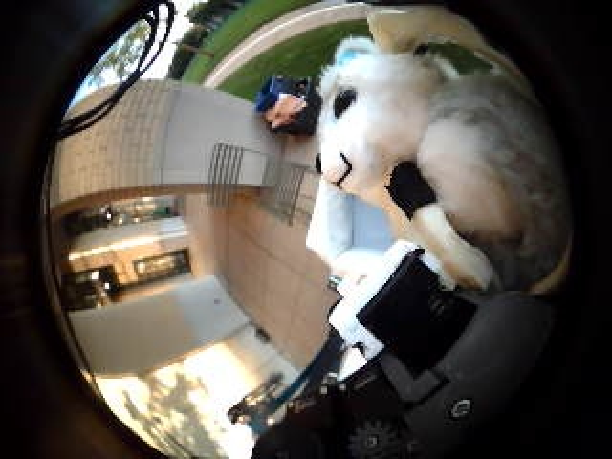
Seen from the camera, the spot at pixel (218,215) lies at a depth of 2.79 meters.
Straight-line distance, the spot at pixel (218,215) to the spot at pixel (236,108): 2.36 meters.
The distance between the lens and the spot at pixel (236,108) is 0.94 meters.
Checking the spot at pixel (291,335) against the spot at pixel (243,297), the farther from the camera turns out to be the spot at pixel (243,297).
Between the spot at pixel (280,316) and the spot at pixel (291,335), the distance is 0.38 meters.
